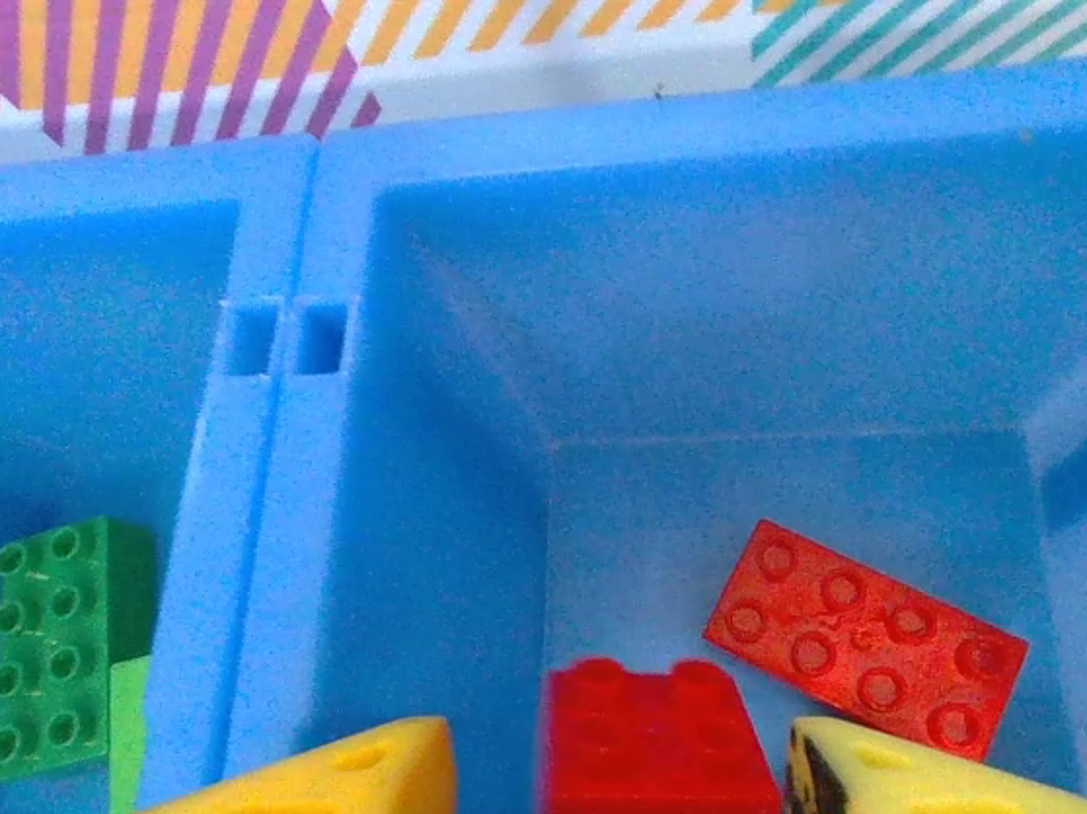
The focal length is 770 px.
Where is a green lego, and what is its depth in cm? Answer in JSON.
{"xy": [76, 614], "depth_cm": 19.7}
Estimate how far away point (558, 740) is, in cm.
10.0
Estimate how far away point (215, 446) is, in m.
0.103
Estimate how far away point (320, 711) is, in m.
0.094
